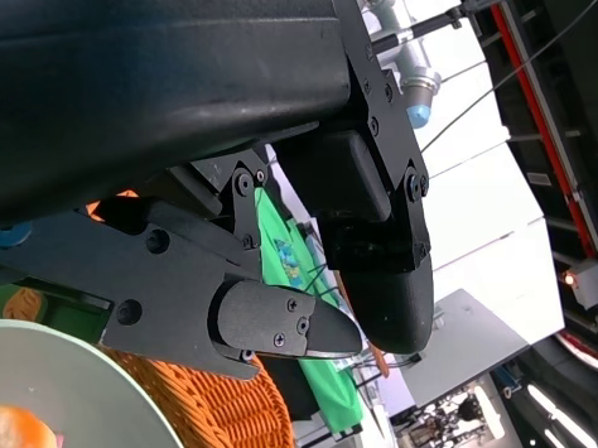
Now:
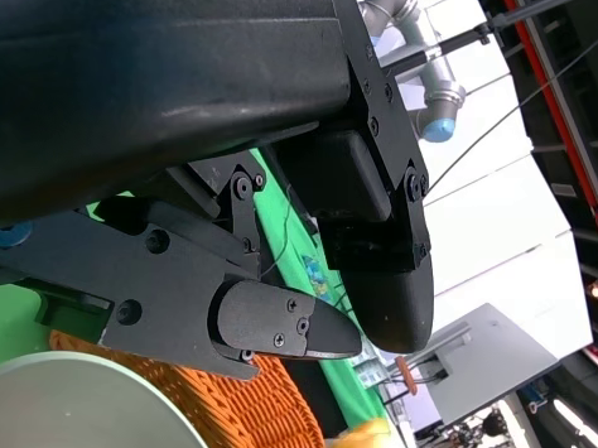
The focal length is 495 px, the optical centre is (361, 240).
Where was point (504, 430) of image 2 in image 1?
[479, 415]
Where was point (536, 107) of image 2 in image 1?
[513, 97]
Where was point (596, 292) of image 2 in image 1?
[569, 279]
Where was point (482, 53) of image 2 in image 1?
[457, 40]
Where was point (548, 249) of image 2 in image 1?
[520, 236]
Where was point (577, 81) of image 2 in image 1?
[553, 72]
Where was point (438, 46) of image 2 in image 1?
[410, 29]
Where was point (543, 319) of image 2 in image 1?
[516, 305]
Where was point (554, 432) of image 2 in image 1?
[528, 416]
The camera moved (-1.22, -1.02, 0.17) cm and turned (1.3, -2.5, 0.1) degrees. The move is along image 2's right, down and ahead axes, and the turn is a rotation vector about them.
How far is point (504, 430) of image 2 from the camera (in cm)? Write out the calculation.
Match in image 1: (479, 415)
Lens distortion: small
With the camera's turn undone = (479, 415) rotated by (-1.3, 2.5, -0.1) degrees = (504, 430)
Shift in x = 504 − 504 = 0 px, too small to triangulate
Depth by eye ≈ 517.7 cm
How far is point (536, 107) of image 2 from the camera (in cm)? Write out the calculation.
Match in image 1: (513, 97)
Lens distortion: small
With the camera's turn undone = (513, 97) rotated by (-1.3, 2.5, -0.1) degrees = (536, 107)
Shift in x = 536 − 536 = 0 px, too small to triangulate
Depth by eye ≈ 433.2 cm
